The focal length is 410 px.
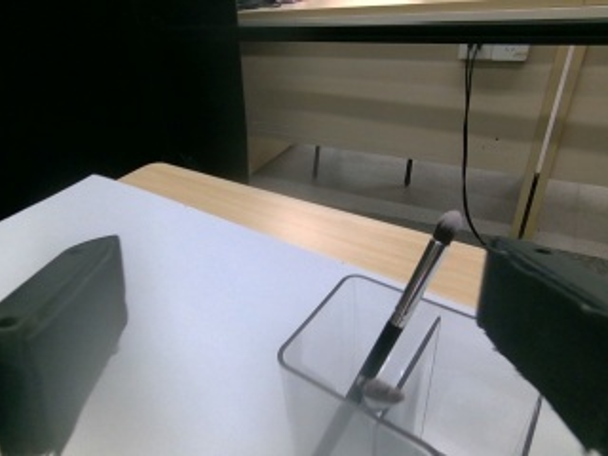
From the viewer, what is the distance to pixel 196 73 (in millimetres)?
1240

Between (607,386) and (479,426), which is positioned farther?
(479,426)

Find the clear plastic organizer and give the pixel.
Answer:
[396,380]

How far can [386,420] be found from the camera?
0.448ft

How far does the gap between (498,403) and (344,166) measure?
1909 millimetres

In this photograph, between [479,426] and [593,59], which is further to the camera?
[593,59]

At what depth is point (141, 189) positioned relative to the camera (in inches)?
21.83

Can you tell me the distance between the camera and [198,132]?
1355mm

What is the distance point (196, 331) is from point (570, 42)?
0.851m

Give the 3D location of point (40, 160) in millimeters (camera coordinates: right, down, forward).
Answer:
(-622, -160, 918)

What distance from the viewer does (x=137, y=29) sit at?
113.3 centimetres

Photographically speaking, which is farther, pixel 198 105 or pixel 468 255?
pixel 198 105

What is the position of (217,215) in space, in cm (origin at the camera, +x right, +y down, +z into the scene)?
(-10.3, -1.5, 48.0)

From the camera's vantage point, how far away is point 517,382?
171 mm

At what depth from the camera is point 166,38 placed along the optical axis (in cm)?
121.1

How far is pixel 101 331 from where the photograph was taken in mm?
79

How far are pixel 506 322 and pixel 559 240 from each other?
1.600 m

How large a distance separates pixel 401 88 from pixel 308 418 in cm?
136.2
